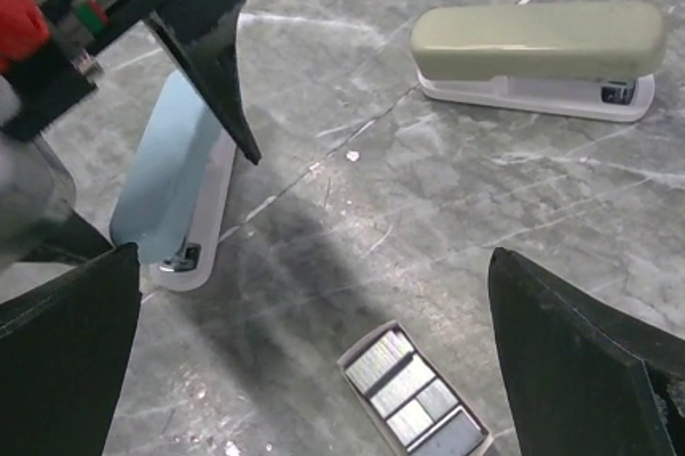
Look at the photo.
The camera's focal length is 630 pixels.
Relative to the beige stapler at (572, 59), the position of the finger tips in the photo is lower.
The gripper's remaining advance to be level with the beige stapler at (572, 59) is 4.8 inches.
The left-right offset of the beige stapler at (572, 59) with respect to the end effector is 4.0 inches to the right.
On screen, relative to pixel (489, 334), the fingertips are higher.
